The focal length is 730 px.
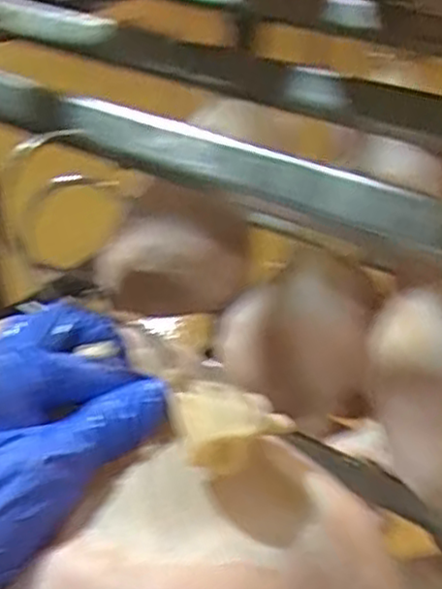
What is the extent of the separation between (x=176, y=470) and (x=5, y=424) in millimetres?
64

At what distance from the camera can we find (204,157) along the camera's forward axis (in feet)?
1.312

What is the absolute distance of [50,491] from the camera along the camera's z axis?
0.240 m

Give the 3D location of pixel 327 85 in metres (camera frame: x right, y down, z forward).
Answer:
(0.068, -0.134, 0.489)

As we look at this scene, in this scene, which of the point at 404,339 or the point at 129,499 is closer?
the point at 129,499

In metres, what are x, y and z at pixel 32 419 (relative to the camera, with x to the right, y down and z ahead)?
(-0.069, 0.045, 0.259)

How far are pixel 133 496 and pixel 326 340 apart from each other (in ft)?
1.045

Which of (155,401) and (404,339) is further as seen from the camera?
(404,339)

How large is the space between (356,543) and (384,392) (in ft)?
0.928

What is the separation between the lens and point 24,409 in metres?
0.258

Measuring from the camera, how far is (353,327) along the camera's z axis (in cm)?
54.8

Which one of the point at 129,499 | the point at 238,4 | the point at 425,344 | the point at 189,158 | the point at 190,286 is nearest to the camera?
the point at 129,499

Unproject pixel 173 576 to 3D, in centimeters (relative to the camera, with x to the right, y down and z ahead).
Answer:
(-1.6, 9.2, 23.2)

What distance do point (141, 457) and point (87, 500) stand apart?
0.025 m

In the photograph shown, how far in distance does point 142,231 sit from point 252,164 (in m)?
0.228

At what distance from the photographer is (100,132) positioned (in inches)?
17.06

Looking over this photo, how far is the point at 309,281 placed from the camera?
547mm

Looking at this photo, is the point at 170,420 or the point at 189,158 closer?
the point at 170,420

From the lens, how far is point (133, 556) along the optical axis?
9.28 inches

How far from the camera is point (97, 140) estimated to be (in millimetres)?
434

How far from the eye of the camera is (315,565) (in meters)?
0.253

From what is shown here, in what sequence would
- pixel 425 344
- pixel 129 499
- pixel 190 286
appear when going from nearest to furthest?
pixel 129 499, pixel 425 344, pixel 190 286

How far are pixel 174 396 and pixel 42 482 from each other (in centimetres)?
5.8
